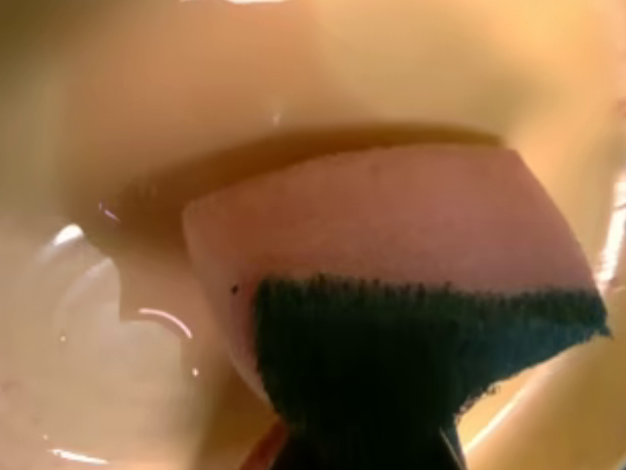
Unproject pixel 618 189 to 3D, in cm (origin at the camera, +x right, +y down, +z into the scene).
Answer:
(5.0, -0.7, 10.3)

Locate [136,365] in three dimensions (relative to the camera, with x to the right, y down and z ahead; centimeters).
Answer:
(-2.6, 1.9, 10.1)

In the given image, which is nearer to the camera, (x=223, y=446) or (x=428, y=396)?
(x=428, y=396)

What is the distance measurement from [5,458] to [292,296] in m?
0.06

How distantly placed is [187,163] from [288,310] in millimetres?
28

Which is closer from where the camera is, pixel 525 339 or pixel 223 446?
pixel 525 339

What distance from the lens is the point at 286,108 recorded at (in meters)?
0.09

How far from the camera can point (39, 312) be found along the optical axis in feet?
0.30

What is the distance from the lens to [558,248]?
87 mm

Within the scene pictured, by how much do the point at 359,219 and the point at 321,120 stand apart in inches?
0.76

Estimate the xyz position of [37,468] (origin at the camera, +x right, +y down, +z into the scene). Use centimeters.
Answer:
(-4.1, 3.5, 10.3)

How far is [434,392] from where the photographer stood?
7.7 centimetres

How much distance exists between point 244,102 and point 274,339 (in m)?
0.03

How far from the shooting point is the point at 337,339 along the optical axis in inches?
3.01

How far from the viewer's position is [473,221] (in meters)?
0.08

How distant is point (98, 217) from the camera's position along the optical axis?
0.09m

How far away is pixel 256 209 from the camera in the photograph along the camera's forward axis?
83 mm

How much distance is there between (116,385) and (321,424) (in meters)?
0.04

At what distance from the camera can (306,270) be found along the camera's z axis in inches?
3.07
